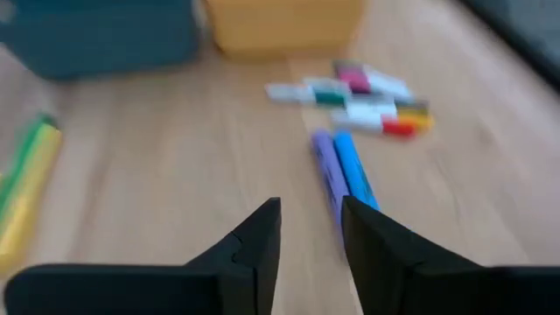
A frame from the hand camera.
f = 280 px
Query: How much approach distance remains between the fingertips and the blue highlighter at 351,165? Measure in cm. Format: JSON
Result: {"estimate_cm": 13}
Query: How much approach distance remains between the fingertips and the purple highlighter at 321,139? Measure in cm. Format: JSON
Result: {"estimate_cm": 15}
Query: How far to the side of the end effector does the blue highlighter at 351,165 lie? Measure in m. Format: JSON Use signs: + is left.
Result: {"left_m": -0.05}
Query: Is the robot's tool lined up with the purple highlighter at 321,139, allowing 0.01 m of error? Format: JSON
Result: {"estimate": false}
